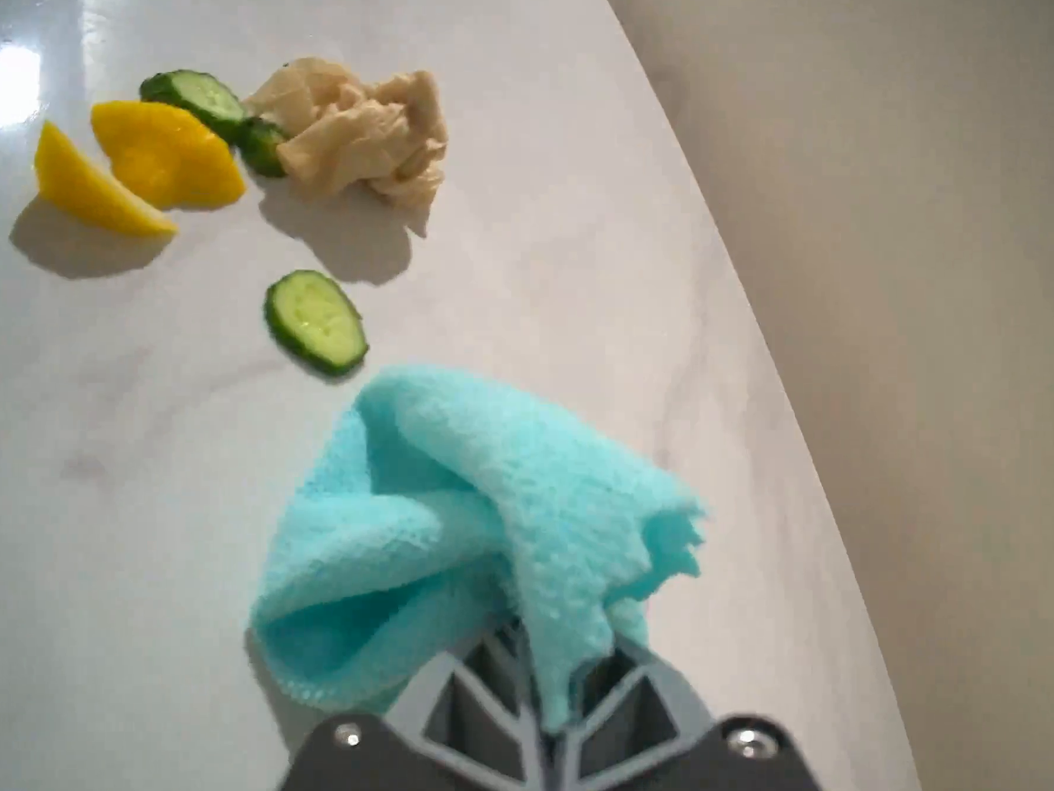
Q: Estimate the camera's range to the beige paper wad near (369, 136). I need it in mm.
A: 161 mm
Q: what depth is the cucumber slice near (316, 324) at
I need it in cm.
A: 15.3 cm
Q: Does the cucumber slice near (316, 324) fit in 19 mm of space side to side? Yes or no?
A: no
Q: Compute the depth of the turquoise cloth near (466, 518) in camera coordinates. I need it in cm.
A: 10.6 cm
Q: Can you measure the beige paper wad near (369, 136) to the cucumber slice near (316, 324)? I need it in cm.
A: 6.0 cm
